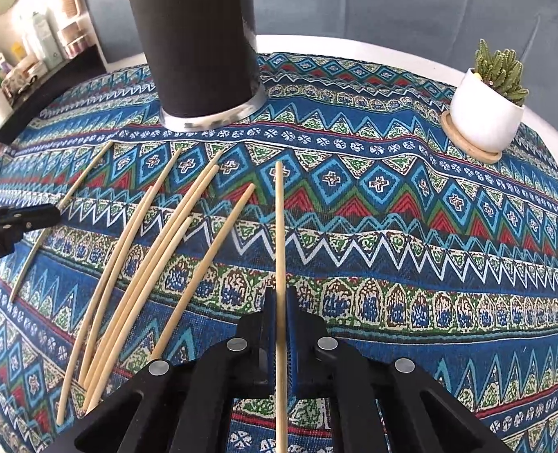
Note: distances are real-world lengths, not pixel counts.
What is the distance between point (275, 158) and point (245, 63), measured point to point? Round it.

10cm

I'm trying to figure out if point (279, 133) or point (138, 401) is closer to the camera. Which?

point (138, 401)

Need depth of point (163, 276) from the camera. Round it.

14cm

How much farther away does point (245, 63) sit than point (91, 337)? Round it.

7cm

